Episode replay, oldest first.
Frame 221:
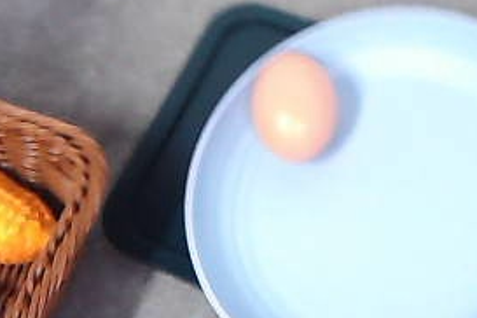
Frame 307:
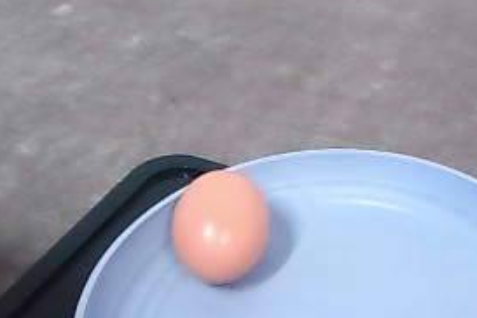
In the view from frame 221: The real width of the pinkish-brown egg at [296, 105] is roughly 0.043 m.
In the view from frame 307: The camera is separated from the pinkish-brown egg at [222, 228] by 0.337 m.
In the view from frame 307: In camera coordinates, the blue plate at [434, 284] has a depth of 0.350 m.
